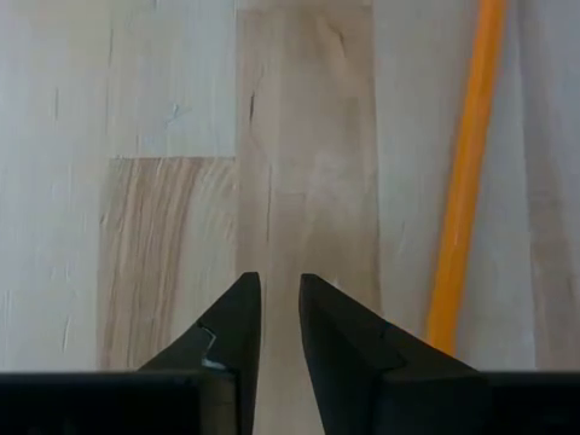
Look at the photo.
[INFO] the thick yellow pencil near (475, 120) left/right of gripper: right
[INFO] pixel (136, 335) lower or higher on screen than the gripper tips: lower
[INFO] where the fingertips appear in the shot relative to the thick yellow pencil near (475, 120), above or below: below
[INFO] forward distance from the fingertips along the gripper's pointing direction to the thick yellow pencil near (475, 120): 1 in
